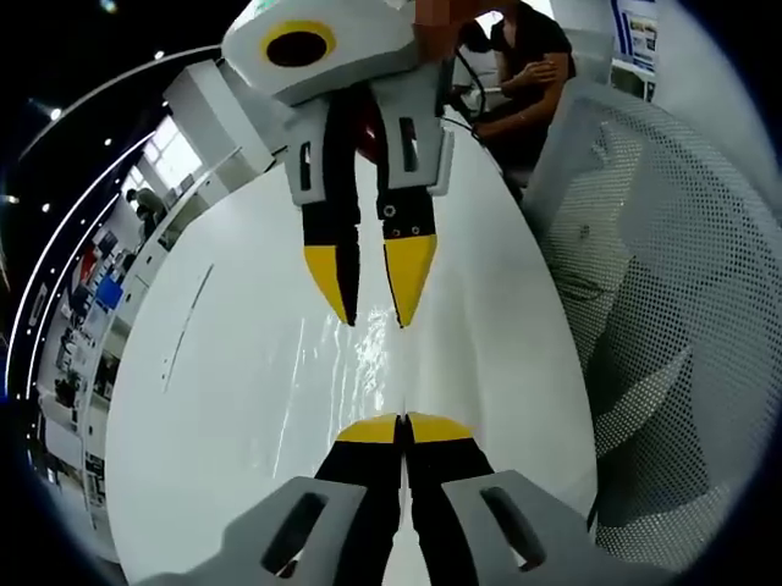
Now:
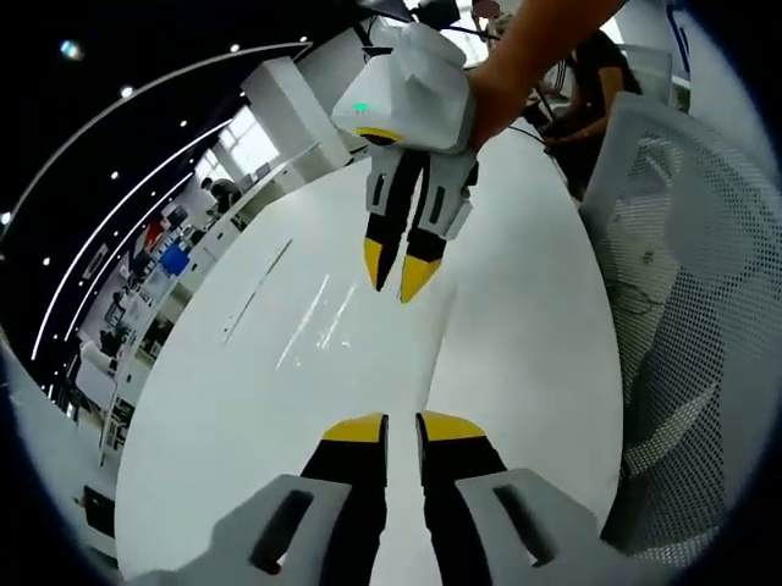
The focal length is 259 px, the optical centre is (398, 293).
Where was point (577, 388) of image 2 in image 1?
[541, 418]
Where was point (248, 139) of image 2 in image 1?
[171, 151]
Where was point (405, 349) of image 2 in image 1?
[344, 395]
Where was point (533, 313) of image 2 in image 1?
[481, 338]
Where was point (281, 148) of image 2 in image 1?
[203, 157]
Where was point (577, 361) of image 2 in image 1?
[538, 388]
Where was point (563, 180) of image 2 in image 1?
[498, 169]
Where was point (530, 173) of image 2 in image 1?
[462, 167]
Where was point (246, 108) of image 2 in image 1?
[168, 117]
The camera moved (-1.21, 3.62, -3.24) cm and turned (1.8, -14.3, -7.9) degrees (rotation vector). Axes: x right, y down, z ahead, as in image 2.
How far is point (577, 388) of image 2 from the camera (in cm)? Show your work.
In image 1: (541, 418)
Lens distortion: too large to triangulate
Estimated depth ≈ 14.7 cm
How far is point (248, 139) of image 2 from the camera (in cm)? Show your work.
In image 1: (171, 151)
Lens distortion: too large to triangulate
Estimated depth ≈ 389.6 cm
